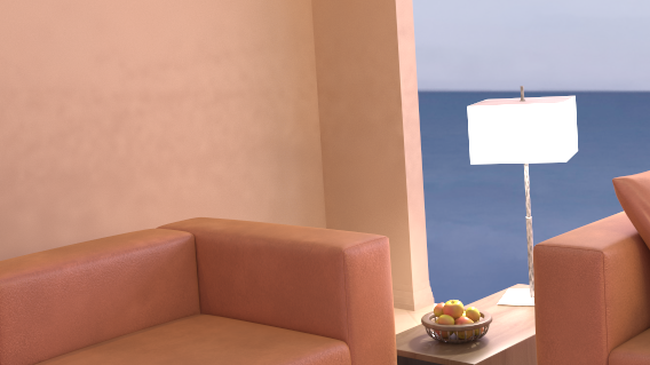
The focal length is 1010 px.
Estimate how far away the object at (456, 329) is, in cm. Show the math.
Edges: (421, 323), (491, 322)
Physical span ≈ 23.3 cm
Span in the image = √((491 − 421)² + (323 − 322)²) = 70 px
Distance from the camera = focal length × physical span ÷ span in the image = 1010 × 23.3 ÷ 70 = 336.2 cm
